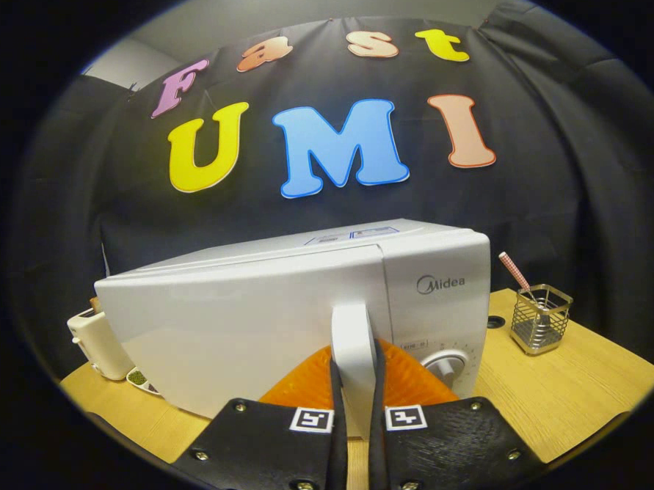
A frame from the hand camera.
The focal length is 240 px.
the spot at pixel (x=453, y=235) vs the spot at pixel (x=338, y=364) depth delta	0.027 m
depth diff the spot at pixel (x=345, y=102) - the spot at pixel (x=188, y=354)	0.399 m
greater camera distance (the spot at pixel (x=435, y=92), the spot at pixel (x=260, y=331))	the spot at pixel (x=435, y=92)
